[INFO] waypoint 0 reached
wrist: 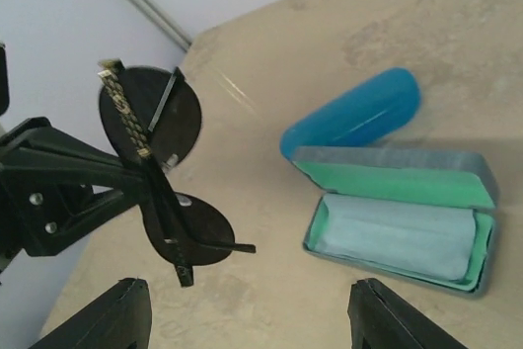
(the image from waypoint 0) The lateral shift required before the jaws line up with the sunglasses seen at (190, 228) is 35 mm left.
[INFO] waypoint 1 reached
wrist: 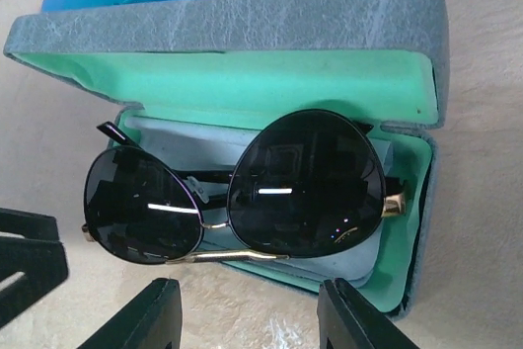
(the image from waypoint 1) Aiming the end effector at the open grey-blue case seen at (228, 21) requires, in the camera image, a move up.
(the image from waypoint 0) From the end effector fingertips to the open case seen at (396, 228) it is 281 mm.
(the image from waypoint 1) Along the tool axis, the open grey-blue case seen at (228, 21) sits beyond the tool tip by 36 mm.
